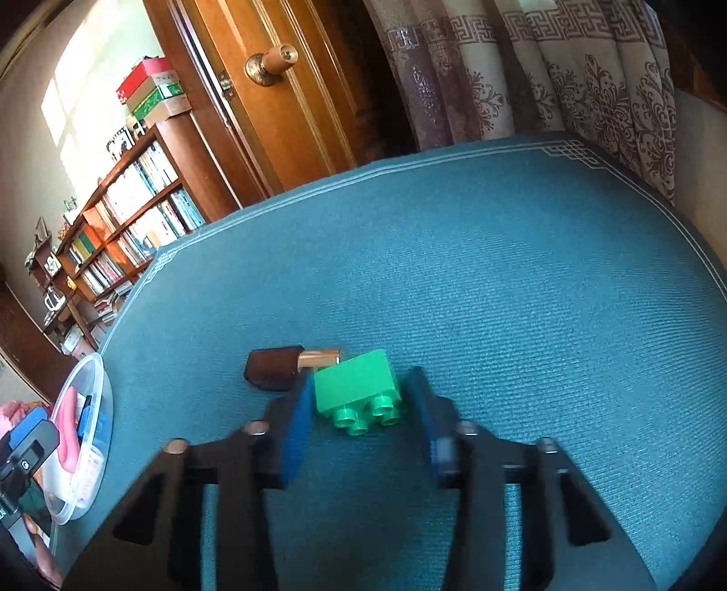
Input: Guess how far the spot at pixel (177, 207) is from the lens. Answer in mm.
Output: approx. 1004 mm
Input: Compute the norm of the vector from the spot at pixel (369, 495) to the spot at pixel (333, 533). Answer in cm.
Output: approx. 2.4 cm
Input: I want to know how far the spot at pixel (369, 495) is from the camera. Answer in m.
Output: approx. 0.096 m
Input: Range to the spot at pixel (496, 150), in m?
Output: approx. 0.271 m
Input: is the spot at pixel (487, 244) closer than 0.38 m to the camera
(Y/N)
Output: Y
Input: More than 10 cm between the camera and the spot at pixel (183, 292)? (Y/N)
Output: Y
